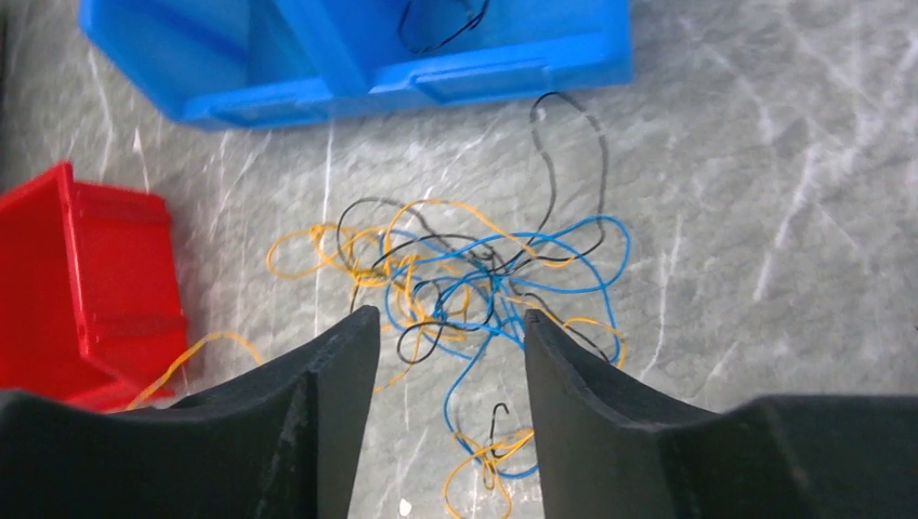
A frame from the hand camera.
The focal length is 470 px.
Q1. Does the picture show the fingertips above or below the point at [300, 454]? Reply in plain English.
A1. In the picture, the fingertips are above the point at [300, 454].

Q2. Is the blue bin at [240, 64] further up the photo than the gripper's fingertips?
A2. Yes.

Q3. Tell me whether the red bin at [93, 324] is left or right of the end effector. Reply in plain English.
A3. I'm going with left.

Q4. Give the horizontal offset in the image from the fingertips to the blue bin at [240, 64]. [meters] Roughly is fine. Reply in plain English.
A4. Best guess: 0.17 m to the left.

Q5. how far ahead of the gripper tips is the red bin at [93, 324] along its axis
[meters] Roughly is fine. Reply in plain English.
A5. 0.08 m from the fingertips.

